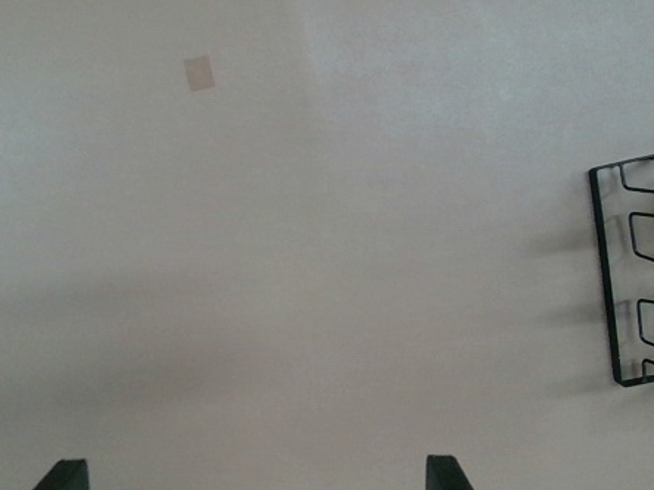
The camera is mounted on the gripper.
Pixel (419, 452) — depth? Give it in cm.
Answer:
59.5 centimetres
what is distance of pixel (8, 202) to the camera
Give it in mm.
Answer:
528 millimetres
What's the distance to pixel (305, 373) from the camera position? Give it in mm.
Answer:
574 millimetres
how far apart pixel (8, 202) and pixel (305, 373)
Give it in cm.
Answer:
33.3 centimetres
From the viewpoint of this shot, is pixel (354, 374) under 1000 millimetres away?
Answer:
yes
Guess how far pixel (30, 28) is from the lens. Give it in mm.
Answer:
509 millimetres
